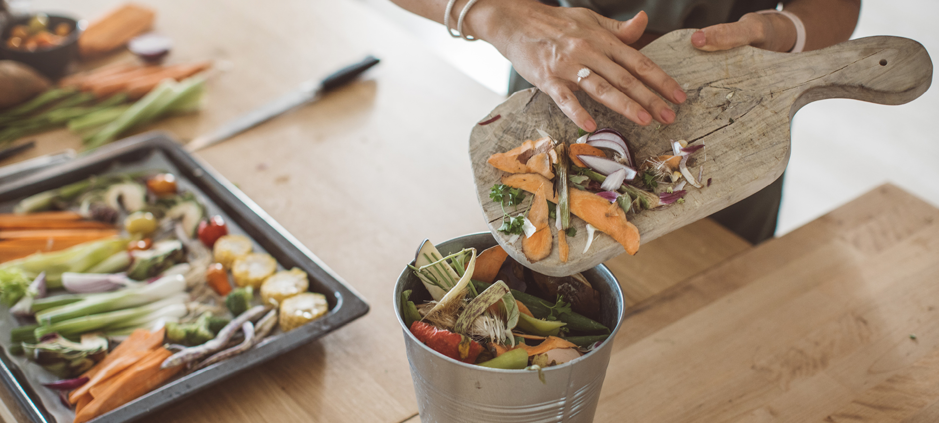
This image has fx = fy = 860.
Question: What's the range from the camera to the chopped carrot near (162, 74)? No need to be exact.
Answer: 1.13 meters

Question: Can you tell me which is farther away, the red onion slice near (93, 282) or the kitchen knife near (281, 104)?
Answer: the kitchen knife

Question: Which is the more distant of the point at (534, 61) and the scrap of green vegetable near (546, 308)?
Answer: the point at (534, 61)

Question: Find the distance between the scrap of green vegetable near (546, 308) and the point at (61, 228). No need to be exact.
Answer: 0.55 meters

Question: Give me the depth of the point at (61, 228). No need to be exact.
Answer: 0.87 meters

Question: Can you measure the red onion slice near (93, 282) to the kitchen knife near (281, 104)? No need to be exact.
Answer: 0.35 meters

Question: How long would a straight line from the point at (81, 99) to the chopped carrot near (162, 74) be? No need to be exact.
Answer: 0.11 meters

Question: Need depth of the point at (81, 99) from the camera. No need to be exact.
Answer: 1.08 meters

